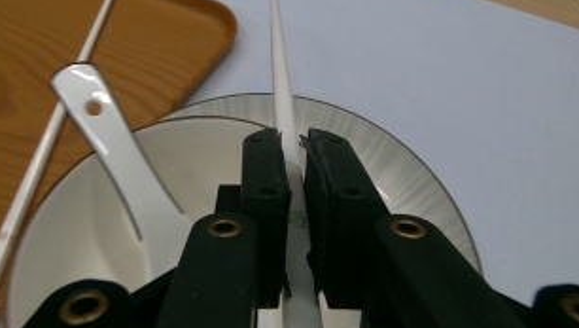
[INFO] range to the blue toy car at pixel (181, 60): Not found.
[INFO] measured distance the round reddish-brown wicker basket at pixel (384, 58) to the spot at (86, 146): No round reddish-brown wicker basket in this image.
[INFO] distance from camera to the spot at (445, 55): 30.5 cm.
